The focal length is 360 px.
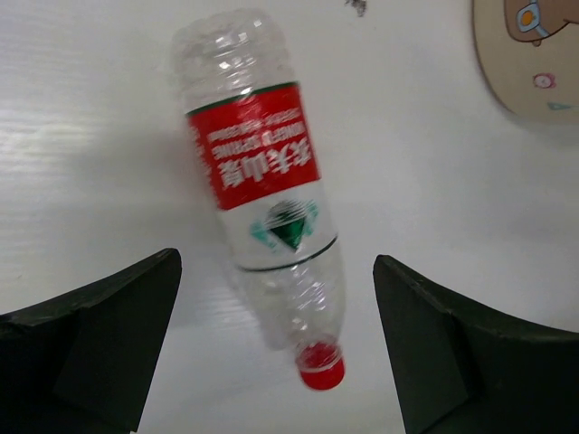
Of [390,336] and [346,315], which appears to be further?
[346,315]

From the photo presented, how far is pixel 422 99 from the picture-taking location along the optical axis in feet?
0.963

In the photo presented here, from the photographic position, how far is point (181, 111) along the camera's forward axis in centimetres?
20.8

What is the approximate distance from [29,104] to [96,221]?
0.066 metres

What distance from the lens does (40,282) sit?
0.615ft

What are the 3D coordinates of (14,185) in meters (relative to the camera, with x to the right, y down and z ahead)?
(-0.139, -0.017, 0.177)

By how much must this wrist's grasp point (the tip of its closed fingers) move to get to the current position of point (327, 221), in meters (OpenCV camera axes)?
(0.027, -0.016, 0.047)

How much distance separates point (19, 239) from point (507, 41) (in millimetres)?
359

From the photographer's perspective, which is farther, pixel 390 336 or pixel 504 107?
pixel 504 107

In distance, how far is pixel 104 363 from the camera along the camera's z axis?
0.300 feet

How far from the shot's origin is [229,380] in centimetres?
24.8

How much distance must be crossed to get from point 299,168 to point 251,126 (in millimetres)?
31

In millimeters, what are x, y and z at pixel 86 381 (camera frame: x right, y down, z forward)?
(-48, 38, 83)

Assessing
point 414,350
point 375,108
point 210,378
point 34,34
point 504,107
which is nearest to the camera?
point 414,350

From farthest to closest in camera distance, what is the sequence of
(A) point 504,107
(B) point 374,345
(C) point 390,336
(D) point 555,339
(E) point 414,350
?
1. (A) point 504,107
2. (B) point 374,345
3. (C) point 390,336
4. (E) point 414,350
5. (D) point 555,339

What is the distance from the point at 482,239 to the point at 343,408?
0.699 feet

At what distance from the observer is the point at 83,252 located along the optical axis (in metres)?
0.195

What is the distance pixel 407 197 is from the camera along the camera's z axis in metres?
0.301

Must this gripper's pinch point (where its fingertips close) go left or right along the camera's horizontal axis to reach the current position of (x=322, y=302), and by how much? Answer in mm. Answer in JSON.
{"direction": "right", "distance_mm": 25}

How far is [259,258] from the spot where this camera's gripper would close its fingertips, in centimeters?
4.0

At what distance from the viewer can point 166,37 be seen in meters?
0.199

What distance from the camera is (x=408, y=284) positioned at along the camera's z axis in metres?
0.107

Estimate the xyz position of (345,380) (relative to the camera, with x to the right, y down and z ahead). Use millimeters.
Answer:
(47, 135, 298)

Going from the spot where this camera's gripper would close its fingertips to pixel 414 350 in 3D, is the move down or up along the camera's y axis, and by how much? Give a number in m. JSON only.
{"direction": "down", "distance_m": 0.021}

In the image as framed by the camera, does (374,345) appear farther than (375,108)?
Yes

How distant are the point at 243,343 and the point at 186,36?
0.632ft
